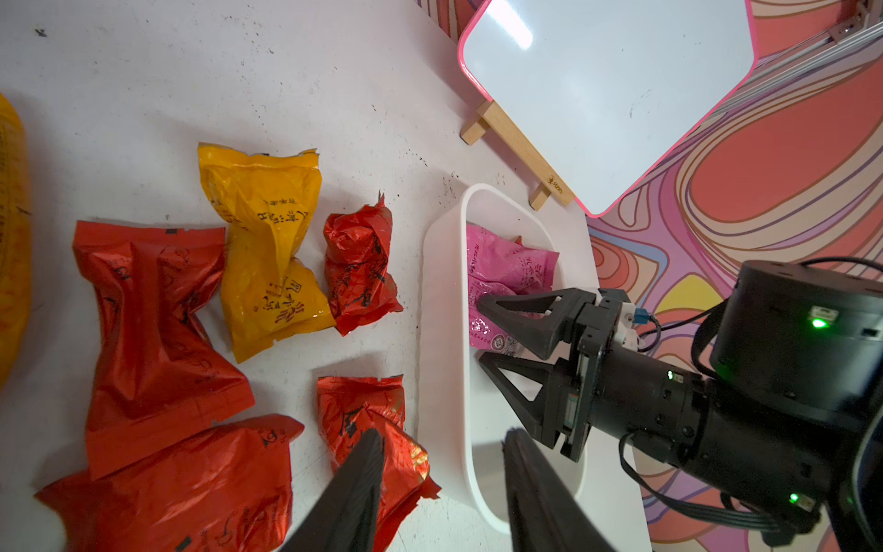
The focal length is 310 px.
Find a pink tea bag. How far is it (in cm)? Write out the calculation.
Position in the image: (513, 265)
Edges: (500, 283), (514, 242)
Apparent size = √((514 - 500)² + (283 - 242)²) = 43 px
Real size ≈ 4.3 cm
Distance from the camera = focal length × real size / apparent size = 310 × 4.3 / 43 = 31.0 cm
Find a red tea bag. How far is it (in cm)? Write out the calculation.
Position in the image: (360, 232)
Edges: (354, 213), (367, 323)
Apparent size = √((367 - 354)² + (323 - 213)²) = 111 px
Real size ≈ 6.9 cm
Distance from the camera = focal length × real size / apparent size = 310 × 6.9 / 111 = 19.3 cm
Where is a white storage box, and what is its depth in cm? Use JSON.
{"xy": [467, 418], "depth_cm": 19.5}
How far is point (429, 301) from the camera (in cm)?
26.1
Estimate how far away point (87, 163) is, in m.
0.149
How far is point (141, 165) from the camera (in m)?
0.163
